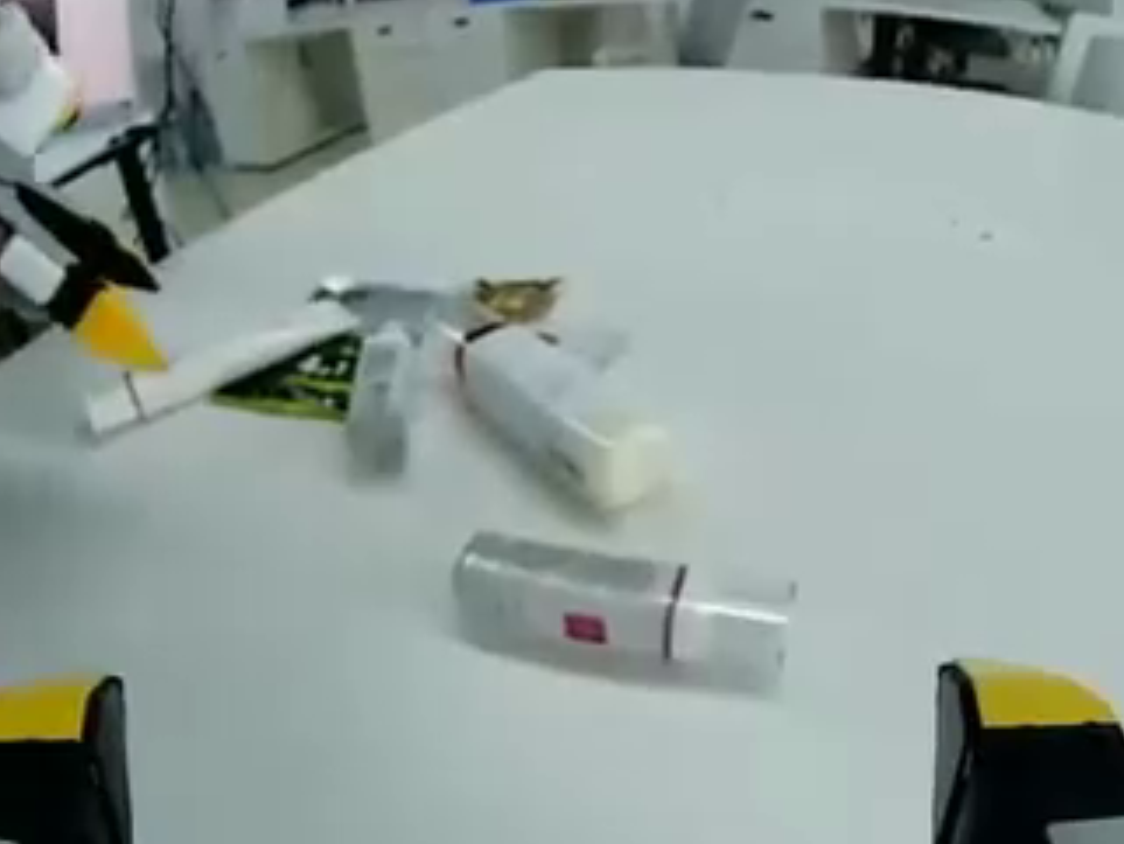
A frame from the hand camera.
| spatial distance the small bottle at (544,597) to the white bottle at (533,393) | 4.3 in |
